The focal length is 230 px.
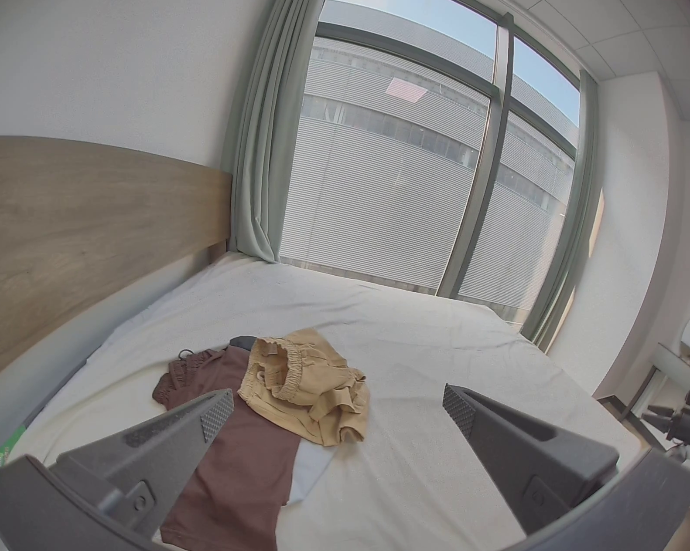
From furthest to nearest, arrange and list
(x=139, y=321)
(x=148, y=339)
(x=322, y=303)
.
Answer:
(x=322, y=303), (x=139, y=321), (x=148, y=339)

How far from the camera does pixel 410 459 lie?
0.383 meters

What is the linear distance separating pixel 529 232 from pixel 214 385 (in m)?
2.264

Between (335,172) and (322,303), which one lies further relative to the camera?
(335,172)

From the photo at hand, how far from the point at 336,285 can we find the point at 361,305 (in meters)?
0.237

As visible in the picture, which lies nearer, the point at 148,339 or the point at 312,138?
the point at 148,339

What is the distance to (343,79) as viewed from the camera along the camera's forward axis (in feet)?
3.932

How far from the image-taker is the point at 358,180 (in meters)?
1.427

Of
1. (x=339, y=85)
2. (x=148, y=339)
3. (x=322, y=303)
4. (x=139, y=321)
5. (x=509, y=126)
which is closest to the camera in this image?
(x=148, y=339)

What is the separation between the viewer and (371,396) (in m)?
0.542

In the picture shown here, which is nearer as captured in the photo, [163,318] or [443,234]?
[163,318]

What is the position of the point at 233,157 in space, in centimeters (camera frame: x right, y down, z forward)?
(-61.6, -66.7, 109.2)

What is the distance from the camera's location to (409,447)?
41.3cm

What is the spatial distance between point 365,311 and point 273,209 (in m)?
0.785

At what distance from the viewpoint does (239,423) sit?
325 mm

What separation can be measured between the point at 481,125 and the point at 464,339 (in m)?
1.572

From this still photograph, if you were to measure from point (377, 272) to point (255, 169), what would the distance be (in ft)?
3.437

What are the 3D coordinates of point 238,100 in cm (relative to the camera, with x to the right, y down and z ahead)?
(-57.6, -97.5, 98.4)

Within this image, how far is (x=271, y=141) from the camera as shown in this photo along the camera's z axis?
1.113 meters

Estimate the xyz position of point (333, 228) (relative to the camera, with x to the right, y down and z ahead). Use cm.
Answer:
(-7.9, -31.6, 149.6)

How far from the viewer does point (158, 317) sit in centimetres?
54.3

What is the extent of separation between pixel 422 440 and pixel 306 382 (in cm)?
31.1

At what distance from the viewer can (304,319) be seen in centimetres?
81.1
